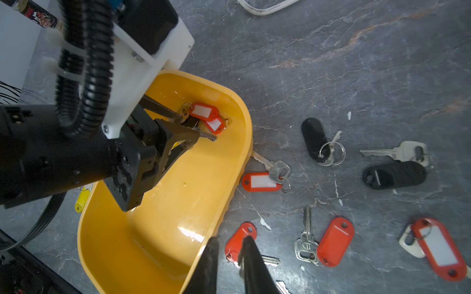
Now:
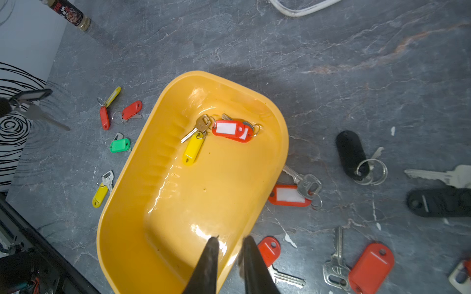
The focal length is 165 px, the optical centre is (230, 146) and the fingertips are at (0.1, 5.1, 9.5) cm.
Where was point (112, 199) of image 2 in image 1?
[91, 199]
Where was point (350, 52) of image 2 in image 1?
[311, 46]
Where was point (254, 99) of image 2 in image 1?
[221, 92]
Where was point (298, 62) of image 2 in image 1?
[266, 58]
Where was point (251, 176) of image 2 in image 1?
[225, 166]
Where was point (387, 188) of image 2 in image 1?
[346, 167]
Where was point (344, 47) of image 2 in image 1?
[305, 42]
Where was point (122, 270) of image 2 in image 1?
[105, 268]
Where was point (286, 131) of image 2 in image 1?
[249, 121]
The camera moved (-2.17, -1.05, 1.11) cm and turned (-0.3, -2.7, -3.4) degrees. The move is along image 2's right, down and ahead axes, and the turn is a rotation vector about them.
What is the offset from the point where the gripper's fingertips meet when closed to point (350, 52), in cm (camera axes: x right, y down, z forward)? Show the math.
Same point in image 1: (311, 46)
Lens distortion: small
With the camera's turn undone = (311, 46) rotated by (0.3, 2.7, 3.4) degrees = (327, 48)
Disparity in x = 327 - 350 = -23 px
Pixels from centre = 327 - 230 = 97 px
Depth = (focal length * move right - pixels from centre * move ahead) / disparity = (165 * (-2.17) - 97 * 1.11) / (-23) = (-358.05 - 107.67) / (-23) = -465.72 / (-23) = 20.2 cm
Right of the camera ≈ 14.8 cm
Down from the camera ≈ -10.7 cm
From the fingertips = (right, down, depth) - fingertips = (14.8, -10.7, 20.2) - (0.1, 5.1, 9.5) = (14.7, -15.8, 10.7) cm
Would the fingertips close on that exact spot? no
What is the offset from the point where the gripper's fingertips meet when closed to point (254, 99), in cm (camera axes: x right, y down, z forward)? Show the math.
Same point in image 1: (221, 92)
Lens distortion: small
With the camera's turn undone = (221, 92) rotated by (0.3, 2.7, 3.4) degrees = (232, 91)
Disparity in x = 232 - 254 = -22 px
Pixels from centre = 232 - 230 = 2 px
Depth = (focal length * move right - pixels from centre * move ahead) / disparity = (165 * (-2.17) - 2 * 1.11) / (-22) = (-358.05 - 2.22) / (-22) = -360.27 / (-22) = 16.4 cm
Right of the camera ≈ 2.4 cm
Down from the camera ≈ -4.4 cm
From the fingertips = (right, down, depth) - fingertips = (2.4, -4.4, 16.4) - (0.1, 5.1, 9.5) = (2.3, -9.5, 6.9) cm
Would the fingertips close on that exact spot? no
